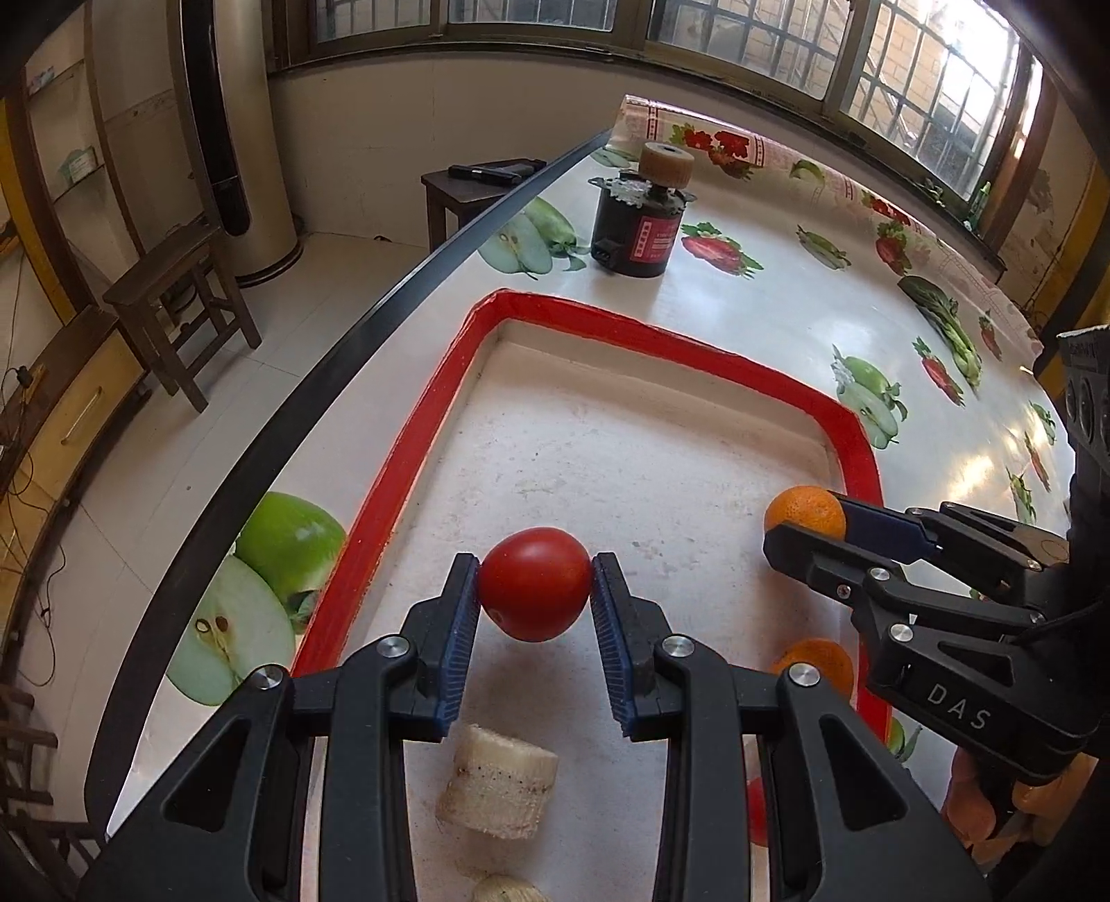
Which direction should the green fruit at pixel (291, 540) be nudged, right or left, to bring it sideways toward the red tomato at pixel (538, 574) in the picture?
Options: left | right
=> right
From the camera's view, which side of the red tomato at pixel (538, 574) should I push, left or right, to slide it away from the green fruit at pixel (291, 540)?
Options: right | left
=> left
